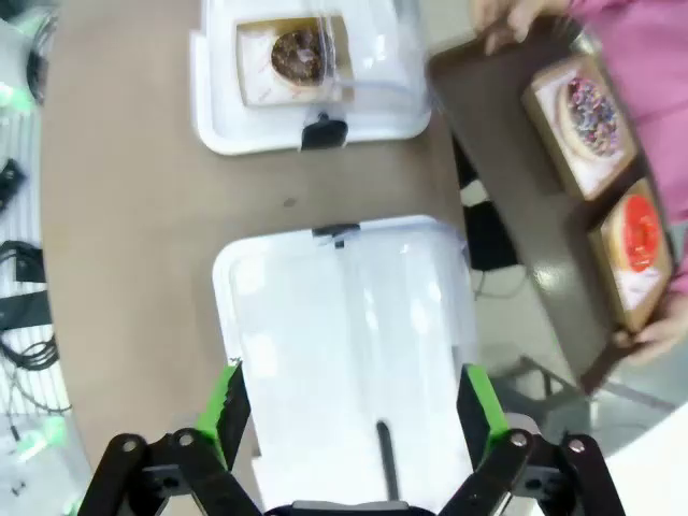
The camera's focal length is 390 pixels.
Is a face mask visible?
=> No.
From the camera, how far is the red donut? Give it in cm. Round it.
=> 33
